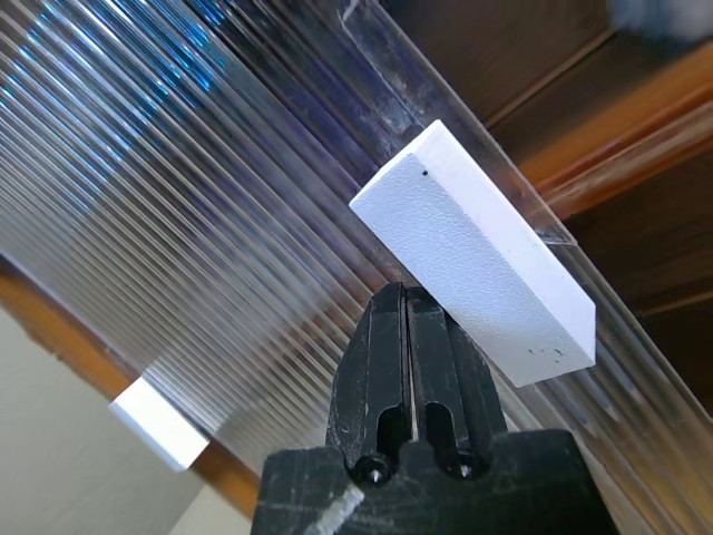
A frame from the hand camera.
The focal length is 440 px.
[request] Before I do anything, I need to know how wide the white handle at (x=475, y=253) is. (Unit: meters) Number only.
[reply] 0.025
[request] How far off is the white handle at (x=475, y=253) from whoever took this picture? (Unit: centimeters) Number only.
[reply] 8.4
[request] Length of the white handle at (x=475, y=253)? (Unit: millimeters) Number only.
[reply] 57
